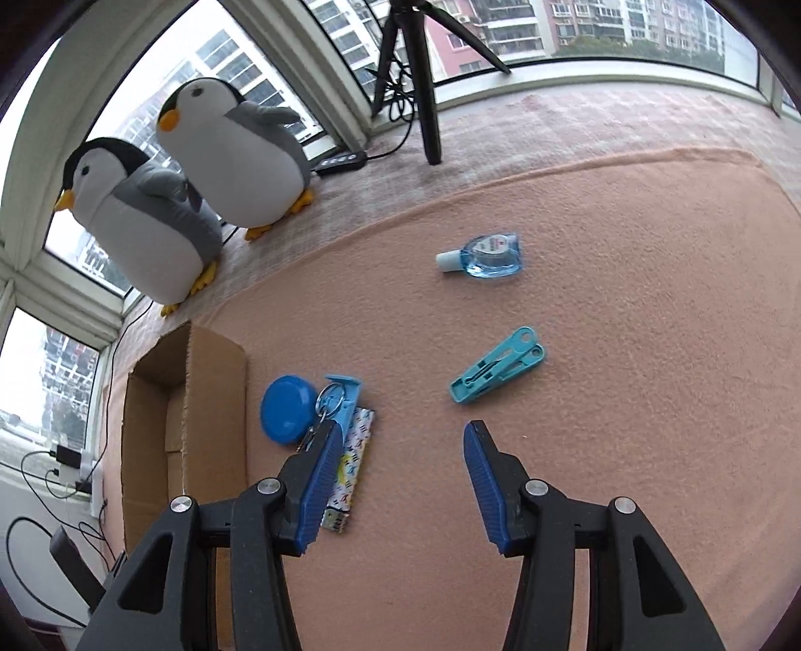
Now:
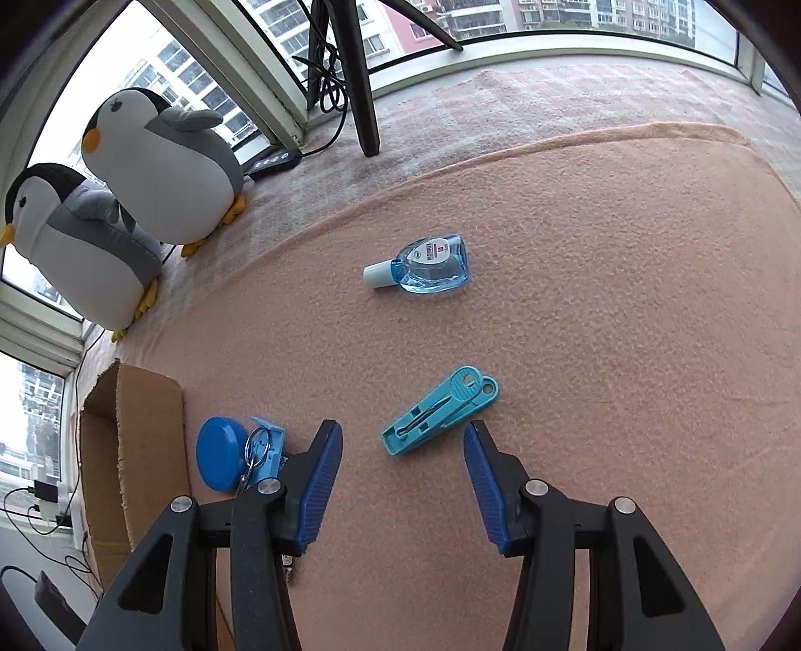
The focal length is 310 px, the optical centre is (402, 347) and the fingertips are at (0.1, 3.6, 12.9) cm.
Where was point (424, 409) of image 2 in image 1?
[488, 361]
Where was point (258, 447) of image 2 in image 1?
[329, 401]
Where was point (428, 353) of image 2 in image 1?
[488, 324]
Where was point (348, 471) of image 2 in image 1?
[414, 420]
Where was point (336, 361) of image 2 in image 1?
[409, 329]
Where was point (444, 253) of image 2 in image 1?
[504, 246]
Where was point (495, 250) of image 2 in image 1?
[542, 248]
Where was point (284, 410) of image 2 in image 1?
[356, 370]
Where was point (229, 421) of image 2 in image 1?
[299, 380]
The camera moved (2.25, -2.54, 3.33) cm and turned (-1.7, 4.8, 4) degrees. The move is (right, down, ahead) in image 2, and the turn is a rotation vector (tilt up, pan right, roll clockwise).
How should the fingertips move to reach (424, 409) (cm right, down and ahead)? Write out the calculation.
Same point in image 1: (488, 361)
Lens distortion: small
Without the rotation = (488, 361) rotated by (1.7, -4.8, -4) degrees = (461, 347)
Disparity in y = 347 - 409 = -62 px
Pixels from centre = 347 - 347 = 0 px
Depth = (focal length * move down - pixels from centre * move ahead) / disparity = (310 * (-2.54) - 0 * 3.33) / (-62) = (-787.4 - 0) / (-62) = -787.4 / (-62) = 12.7 cm
Right of the camera = (x - centre x) * depth / focal length = (424 - 402) * 12.7 / 310 = 0.9 cm
Down from the camera = (y - centre y) * depth / focal length = (409 - 347) * 12.7 / 310 = 2.5 cm
Offset = (right, down, depth) - fingertips = (0.9, 2.5, 12.7) - (0.1, 3.6, 12.9) = (0.8, -1.1, -0.2) cm
Between the fingers? maybe
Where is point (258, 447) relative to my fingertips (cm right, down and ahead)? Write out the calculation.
Same point in image 1: (329, 401)
Lens distortion: too large to triangulate
Estimated depth ≈ 16.0 cm
Right of the camera ≈ -8.4 cm
Down from the camera ≈ 5.8 cm
Offset = (right, down, depth) - fingertips = (-8.4, 5.8, 16.0) - (0.1, 3.6, 12.9) = (-8.5, 2.2, 3.1) cm
Between the fingers? no
